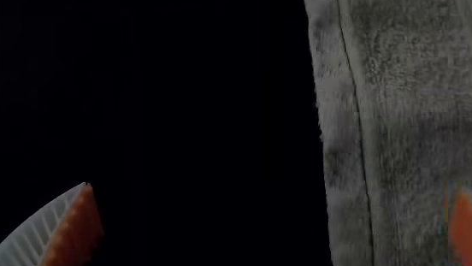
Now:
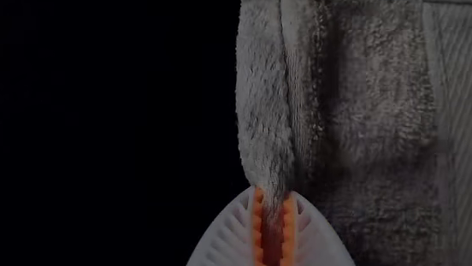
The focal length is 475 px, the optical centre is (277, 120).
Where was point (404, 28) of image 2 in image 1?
out of view
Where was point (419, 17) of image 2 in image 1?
out of view
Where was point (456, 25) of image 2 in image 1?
out of view
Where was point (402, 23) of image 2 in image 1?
out of view
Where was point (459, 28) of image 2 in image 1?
out of view
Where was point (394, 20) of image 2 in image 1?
out of view
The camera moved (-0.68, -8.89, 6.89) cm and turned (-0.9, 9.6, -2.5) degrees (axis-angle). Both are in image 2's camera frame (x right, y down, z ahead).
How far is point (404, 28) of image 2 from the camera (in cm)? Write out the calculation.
Same point in image 1: out of view, so can't triangulate
Estimated depth ≈ 14.9 cm
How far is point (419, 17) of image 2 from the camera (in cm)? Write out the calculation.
Same point in image 1: out of view, so can't triangulate
Estimated depth ≈ 15.0 cm
